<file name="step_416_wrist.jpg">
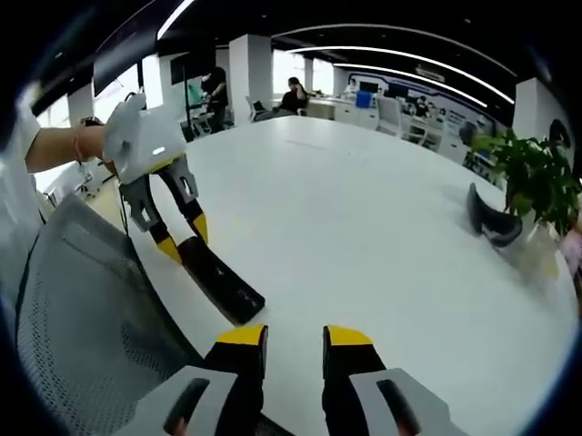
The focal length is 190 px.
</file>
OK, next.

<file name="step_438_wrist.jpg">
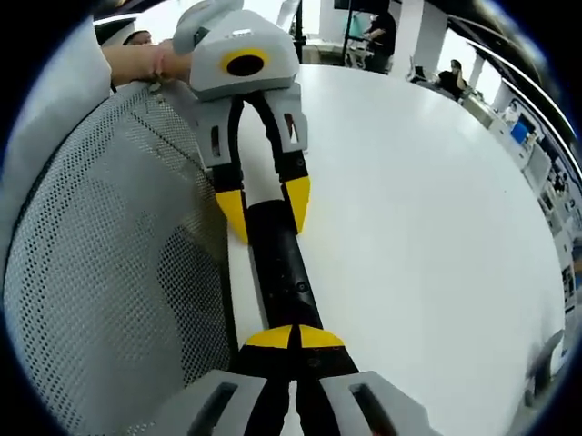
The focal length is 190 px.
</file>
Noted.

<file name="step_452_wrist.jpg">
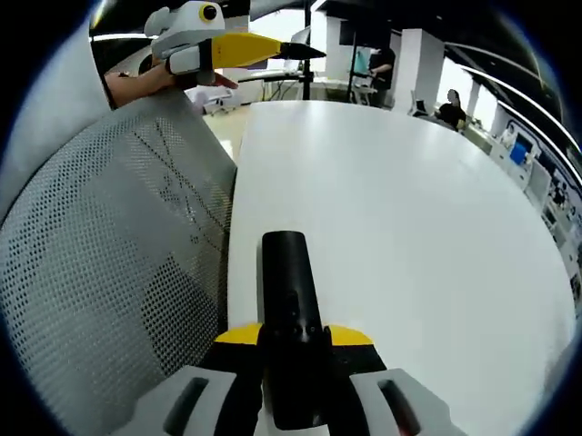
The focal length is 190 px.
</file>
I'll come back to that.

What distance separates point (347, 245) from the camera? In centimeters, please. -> 17.6 cm
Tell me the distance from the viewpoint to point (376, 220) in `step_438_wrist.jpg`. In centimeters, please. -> 18.6 cm
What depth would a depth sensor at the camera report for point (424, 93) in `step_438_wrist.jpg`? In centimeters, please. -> 50.6 cm
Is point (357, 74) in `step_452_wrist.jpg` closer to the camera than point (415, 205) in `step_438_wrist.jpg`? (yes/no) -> no
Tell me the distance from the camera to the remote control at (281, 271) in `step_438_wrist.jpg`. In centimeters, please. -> 14.8 cm
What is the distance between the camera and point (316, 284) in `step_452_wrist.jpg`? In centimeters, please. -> 15.0 cm
